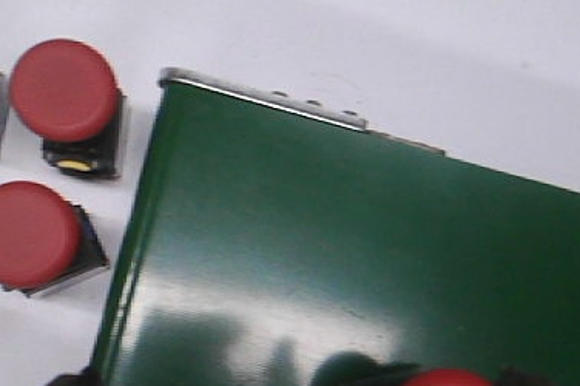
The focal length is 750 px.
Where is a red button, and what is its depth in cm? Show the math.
Location: (64, 82)
Opposite edges: (26, 52), (102, 128)
Size in pixels = sqrt((102 - 26)**2 + (128 - 52)**2) = 107 px
True size ~ 3.8 cm
Depth = focal length * true size / size in pixels = 750 * 3.8 / 107 = 26.6 cm
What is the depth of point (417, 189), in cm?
29.1
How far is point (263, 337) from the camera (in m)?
0.278
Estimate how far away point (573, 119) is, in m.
0.374
